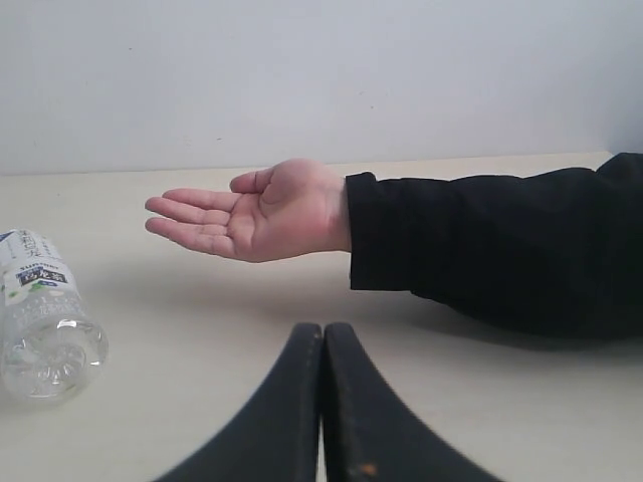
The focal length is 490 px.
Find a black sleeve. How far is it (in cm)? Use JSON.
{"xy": [537, 255], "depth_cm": 32.7}
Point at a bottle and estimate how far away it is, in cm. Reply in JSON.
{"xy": [54, 350], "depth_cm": 33.6}
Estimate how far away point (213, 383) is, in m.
0.366
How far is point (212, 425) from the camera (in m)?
0.335
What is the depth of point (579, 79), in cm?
65.1
